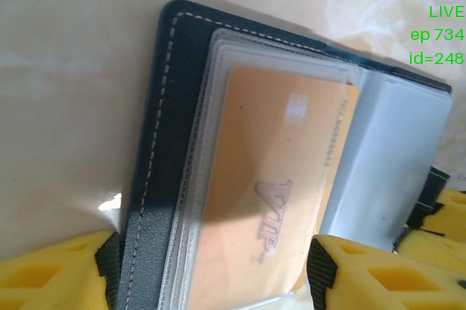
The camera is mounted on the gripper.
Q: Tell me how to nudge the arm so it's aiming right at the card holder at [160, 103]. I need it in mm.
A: left 15 millimetres and up 44 millimetres
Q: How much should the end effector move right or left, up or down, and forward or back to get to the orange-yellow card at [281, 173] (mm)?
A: right 22 millimetres, up 16 millimetres and forward 17 millimetres
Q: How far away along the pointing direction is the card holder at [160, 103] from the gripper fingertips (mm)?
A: 8 millimetres
